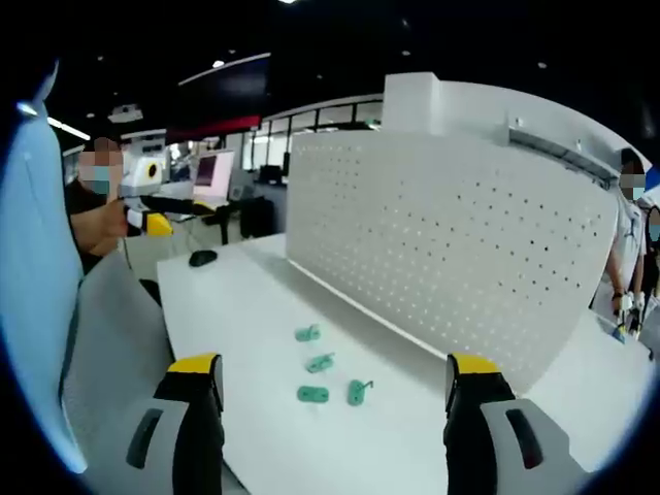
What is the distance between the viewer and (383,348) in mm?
371

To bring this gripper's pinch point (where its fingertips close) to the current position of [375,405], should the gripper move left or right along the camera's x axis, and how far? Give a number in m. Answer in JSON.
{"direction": "right", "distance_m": 0.050}

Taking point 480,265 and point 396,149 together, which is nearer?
point 480,265

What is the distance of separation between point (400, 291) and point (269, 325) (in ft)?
0.851

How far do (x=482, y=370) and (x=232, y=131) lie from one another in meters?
0.934

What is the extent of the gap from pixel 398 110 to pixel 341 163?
2.774 metres

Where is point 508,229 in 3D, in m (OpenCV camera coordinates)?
(0.245, -0.036, 0.232)

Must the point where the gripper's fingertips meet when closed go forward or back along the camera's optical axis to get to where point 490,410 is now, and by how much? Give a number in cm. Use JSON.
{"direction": "back", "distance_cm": 8.3}

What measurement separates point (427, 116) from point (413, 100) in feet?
1.061

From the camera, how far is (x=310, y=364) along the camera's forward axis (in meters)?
0.322

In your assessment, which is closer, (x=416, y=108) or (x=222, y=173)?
(x=222, y=173)

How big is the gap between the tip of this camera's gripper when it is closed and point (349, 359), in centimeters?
24.7

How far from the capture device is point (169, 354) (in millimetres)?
285

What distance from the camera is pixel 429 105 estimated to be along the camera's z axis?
206.9 centimetres

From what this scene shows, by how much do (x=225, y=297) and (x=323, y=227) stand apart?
0.284 meters

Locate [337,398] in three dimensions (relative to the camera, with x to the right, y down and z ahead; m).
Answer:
(0.006, 0.207, 0.267)

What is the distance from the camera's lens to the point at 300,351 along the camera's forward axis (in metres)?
0.348

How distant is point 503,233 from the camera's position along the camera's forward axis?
0.240 metres

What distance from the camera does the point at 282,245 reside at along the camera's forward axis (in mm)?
773

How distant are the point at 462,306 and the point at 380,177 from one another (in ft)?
0.875

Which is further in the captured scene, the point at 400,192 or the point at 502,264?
the point at 400,192

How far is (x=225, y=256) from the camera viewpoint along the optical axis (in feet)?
2.112

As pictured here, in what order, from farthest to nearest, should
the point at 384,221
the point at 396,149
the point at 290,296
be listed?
the point at 290,296 > the point at 384,221 > the point at 396,149

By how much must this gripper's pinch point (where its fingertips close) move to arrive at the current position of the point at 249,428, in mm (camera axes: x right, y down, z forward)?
(-121, 169, 72)

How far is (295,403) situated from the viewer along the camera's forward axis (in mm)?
251

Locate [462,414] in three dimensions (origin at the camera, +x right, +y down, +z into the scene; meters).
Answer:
(0.045, 0.055, 0.051)

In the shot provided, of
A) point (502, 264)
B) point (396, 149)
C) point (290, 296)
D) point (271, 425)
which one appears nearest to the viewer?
point (271, 425)
